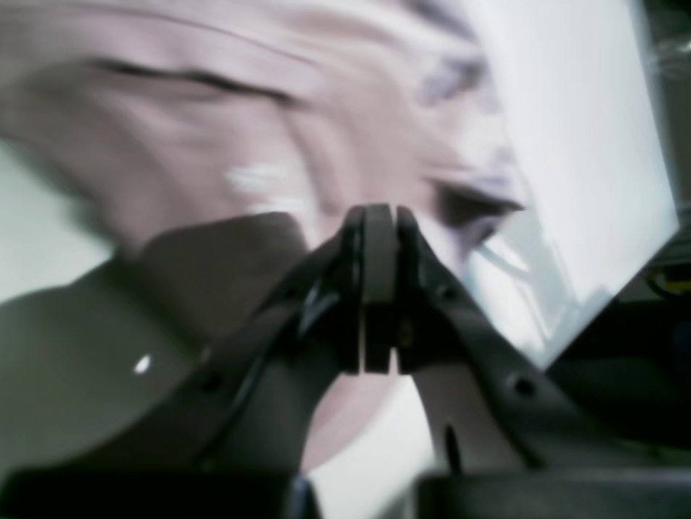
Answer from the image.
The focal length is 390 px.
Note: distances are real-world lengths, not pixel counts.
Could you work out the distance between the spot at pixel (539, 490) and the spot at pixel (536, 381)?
2.7 cm.

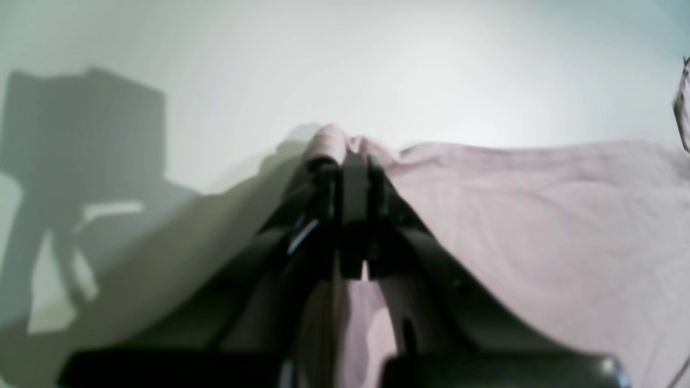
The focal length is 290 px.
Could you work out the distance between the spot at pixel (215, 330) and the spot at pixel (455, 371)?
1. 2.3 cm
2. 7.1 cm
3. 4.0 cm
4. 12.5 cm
3

